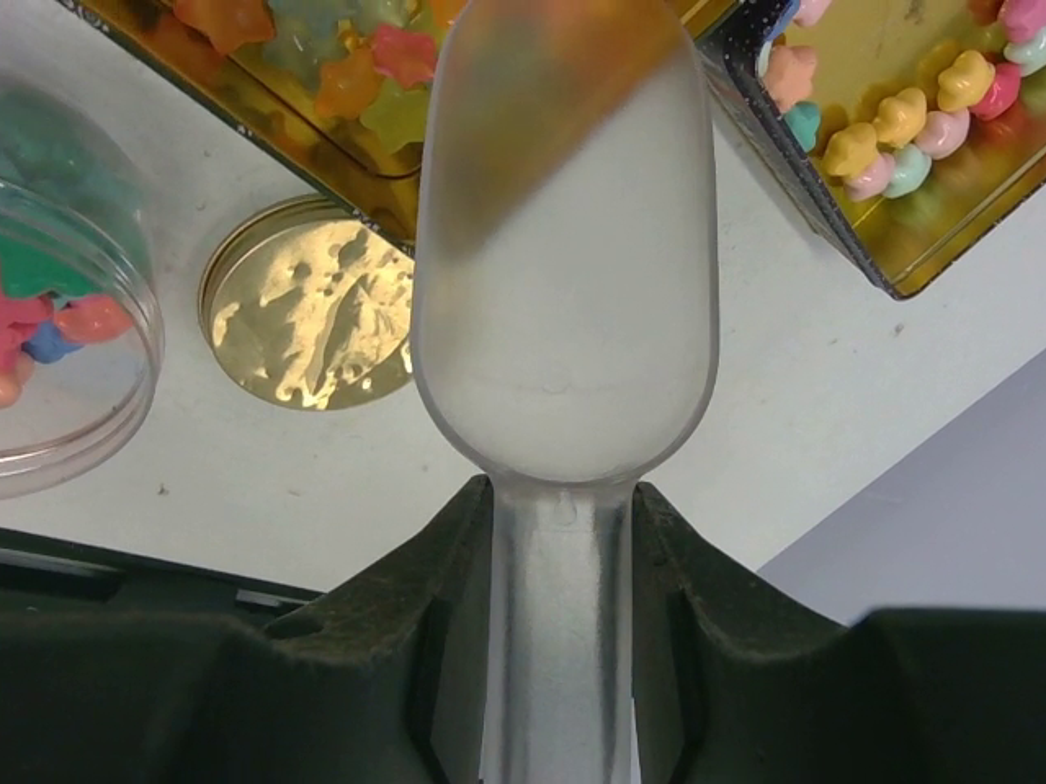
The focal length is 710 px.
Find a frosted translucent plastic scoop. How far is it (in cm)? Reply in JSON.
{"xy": [564, 286], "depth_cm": 12.4}
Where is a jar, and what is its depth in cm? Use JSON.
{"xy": [20, 306], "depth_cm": 16.1}
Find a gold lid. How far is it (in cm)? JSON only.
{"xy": [304, 294], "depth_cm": 22.8}
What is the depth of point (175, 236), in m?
0.208
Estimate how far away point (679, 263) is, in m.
0.128
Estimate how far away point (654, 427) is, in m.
0.124
